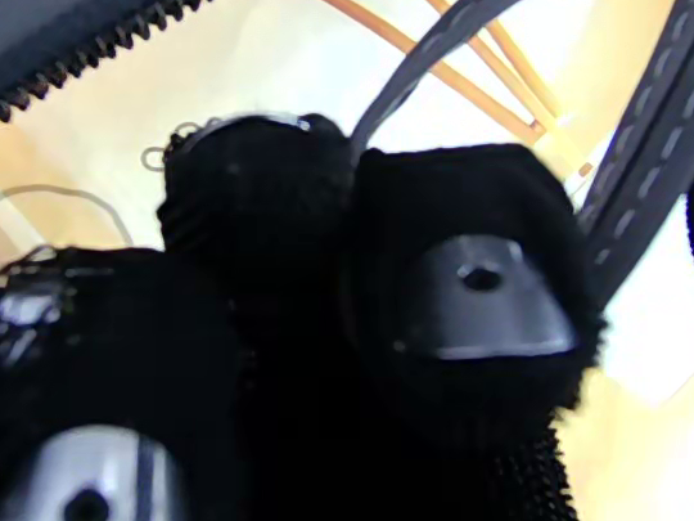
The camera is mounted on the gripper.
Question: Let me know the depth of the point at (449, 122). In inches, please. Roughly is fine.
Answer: I'd say 20 inches.

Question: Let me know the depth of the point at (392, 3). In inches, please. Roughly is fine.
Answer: I'd say 20 inches.

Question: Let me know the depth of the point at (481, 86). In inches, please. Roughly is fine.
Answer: I'd say 21 inches.

